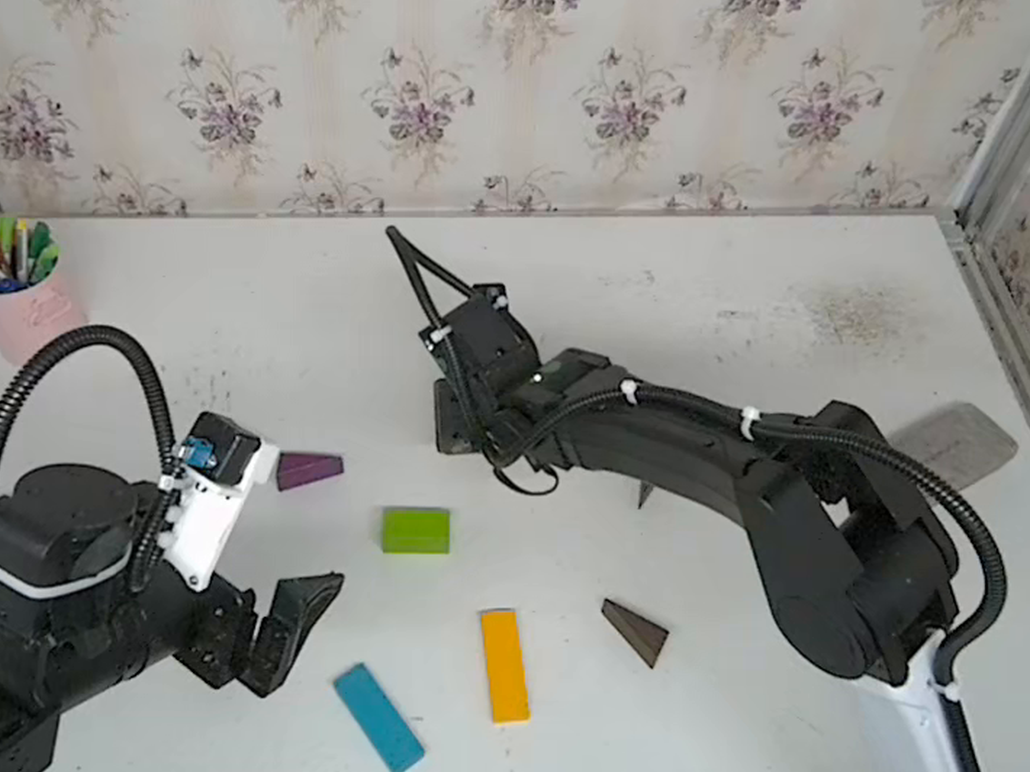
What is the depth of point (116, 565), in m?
0.515
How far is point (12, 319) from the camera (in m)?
1.021
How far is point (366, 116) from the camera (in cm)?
116.7
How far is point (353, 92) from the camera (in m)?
1.144
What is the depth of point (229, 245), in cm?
122.8
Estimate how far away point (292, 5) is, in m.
1.068
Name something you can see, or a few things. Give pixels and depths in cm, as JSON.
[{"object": "teal long block", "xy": [357, 685], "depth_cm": 87.1}, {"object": "brown triangle block", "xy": [647, 639], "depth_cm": 88.2}, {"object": "yellow long block", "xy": [498, 629], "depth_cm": 90.7}]
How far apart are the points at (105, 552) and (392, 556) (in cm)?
48.3
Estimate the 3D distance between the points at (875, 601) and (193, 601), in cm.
36.7
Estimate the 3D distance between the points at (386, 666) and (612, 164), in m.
0.624
